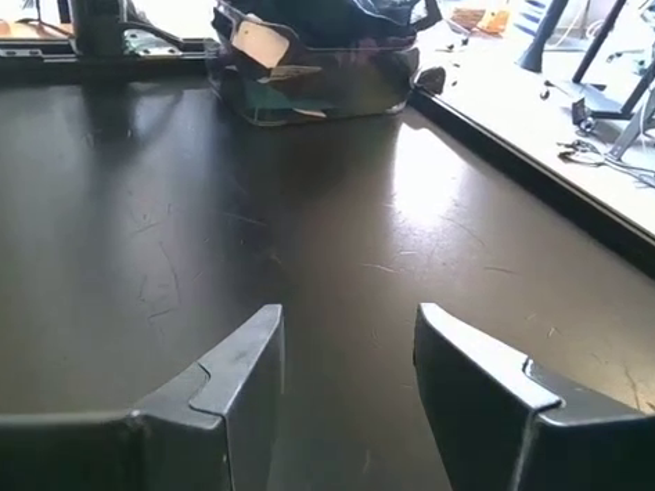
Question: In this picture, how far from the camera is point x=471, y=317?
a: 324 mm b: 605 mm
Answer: a

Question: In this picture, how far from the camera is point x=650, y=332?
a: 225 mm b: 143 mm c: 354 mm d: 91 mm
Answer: c

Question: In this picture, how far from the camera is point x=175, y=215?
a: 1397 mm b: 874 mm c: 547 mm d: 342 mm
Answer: d

